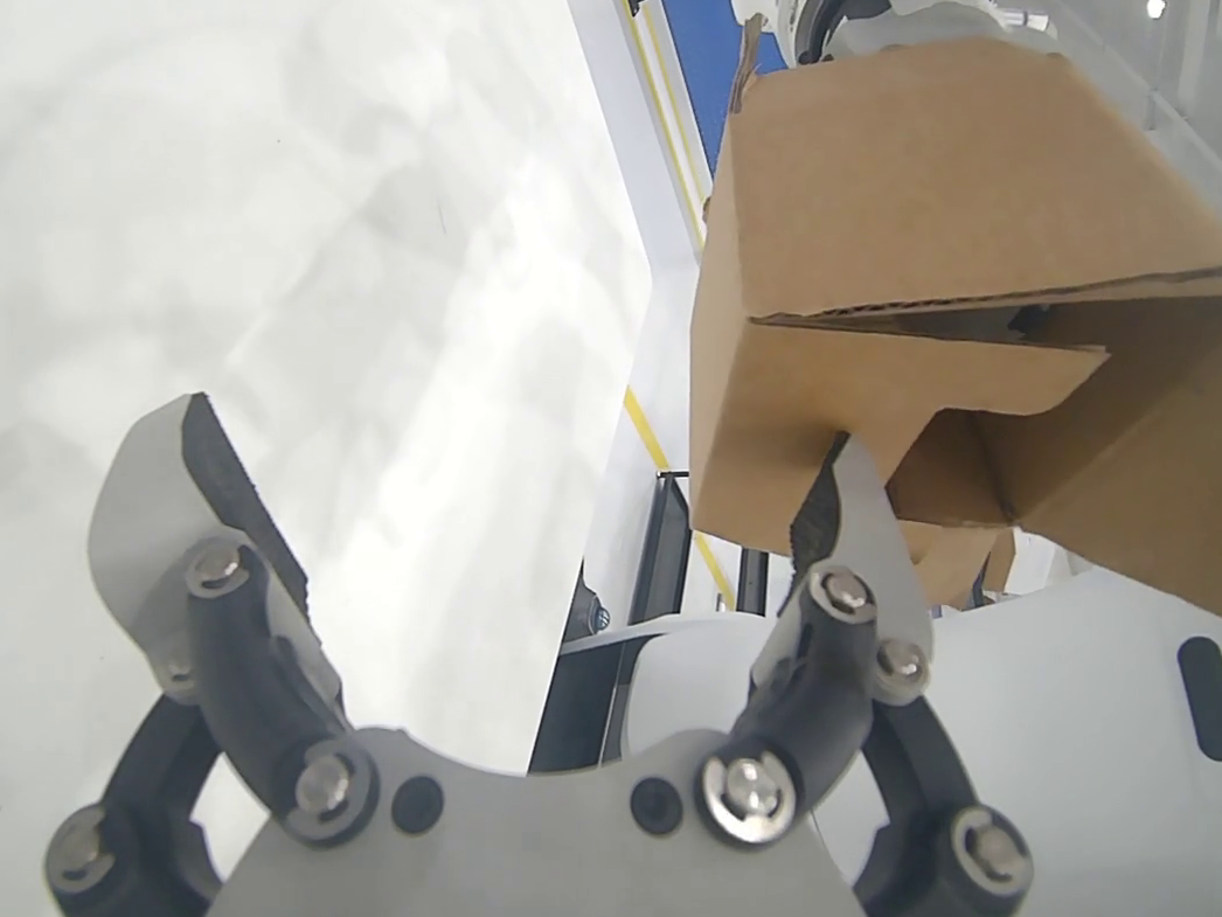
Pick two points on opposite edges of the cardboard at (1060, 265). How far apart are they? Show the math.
Actual size: about 10.3 cm
Edge pixels: (991, 547), (1101, 99)
Size in pixels = sqrt((1101 - 991)^2 + (547 - 99)^2) = 461 px
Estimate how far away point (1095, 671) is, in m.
0.329
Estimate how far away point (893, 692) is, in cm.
7.7
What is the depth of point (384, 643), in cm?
28.2
